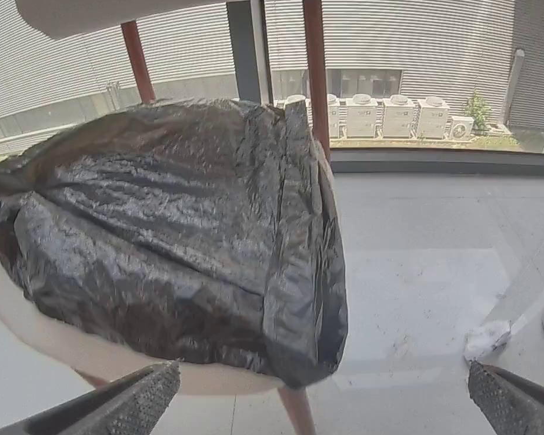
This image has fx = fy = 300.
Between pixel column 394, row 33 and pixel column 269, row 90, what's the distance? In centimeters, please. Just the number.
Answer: 42.0
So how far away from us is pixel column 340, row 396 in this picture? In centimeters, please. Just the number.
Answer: 54.2
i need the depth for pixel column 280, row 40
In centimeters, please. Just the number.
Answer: 83.0
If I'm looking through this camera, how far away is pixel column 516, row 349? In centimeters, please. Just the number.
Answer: 53.0
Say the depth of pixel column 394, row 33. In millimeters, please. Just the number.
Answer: 776
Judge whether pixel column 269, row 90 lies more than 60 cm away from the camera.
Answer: Yes
